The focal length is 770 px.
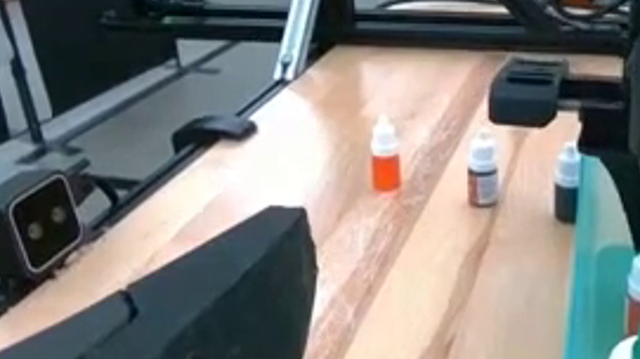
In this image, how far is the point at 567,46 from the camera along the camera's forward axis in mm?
708

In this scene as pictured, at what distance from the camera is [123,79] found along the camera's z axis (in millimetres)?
3057

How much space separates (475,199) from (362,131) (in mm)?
149

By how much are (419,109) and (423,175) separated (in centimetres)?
11.9

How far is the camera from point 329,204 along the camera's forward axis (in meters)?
0.498

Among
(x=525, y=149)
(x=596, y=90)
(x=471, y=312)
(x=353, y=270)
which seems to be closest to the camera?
(x=596, y=90)

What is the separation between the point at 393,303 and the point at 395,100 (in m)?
0.282

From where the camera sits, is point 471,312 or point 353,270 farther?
point 353,270

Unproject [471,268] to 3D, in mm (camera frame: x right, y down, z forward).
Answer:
(82, 48, 416)

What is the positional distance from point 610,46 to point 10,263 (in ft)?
1.737

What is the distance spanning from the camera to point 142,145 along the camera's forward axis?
2.747 meters

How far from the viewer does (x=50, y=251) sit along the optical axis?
0.454 m

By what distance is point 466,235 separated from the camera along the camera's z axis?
0.445 meters

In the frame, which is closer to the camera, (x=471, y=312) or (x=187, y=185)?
(x=471, y=312)

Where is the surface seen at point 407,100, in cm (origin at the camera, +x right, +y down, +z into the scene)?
(7.4, -6.7, 64.4)

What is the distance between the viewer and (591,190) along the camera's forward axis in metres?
0.389

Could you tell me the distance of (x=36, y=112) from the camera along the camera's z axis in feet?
9.082

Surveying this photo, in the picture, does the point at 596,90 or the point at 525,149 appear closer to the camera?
the point at 596,90

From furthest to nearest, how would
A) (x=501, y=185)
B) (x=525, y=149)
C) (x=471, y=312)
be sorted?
(x=525, y=149)
(x=501, y=185)
(x=471, y=312)

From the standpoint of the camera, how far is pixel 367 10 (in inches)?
32.67

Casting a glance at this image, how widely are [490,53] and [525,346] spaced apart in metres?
0.434

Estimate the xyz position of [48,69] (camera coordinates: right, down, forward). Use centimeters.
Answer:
(-89.2, -37.8, 275.5)

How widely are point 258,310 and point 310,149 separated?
19.33 inches
